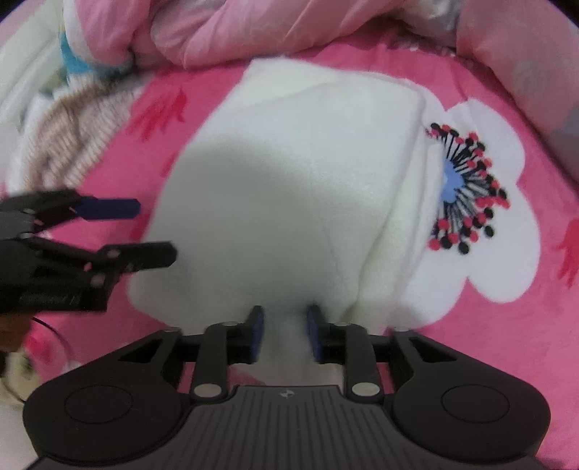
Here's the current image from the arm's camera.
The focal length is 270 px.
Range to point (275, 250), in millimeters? 146
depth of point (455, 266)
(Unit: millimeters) 187
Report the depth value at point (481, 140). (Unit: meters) 0.199
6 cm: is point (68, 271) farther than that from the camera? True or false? True.
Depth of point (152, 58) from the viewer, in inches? 13.6
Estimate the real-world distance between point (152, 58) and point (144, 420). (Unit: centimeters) 53.1
